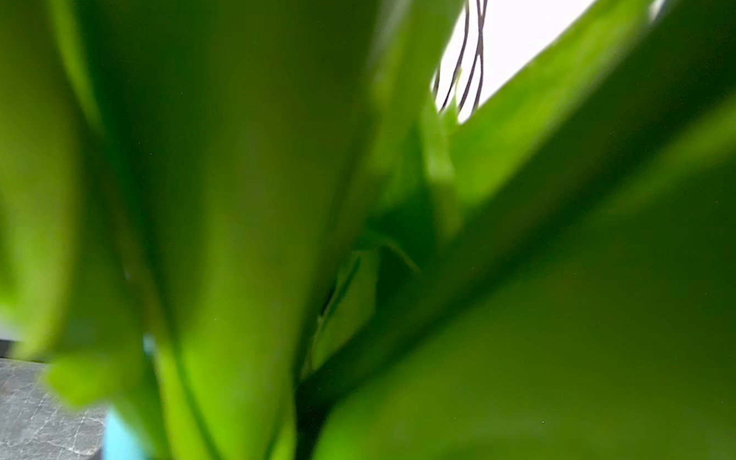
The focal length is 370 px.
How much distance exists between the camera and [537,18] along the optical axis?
25.0 centimetres

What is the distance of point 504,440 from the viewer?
0.057 metres

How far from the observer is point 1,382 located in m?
0.280

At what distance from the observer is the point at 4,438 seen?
9.62 inches

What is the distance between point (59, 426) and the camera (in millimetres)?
259

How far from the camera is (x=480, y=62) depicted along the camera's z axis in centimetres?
26.0

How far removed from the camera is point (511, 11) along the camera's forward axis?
0.248 meters

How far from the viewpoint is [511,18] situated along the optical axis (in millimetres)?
250

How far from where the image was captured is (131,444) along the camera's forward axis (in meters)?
0.052
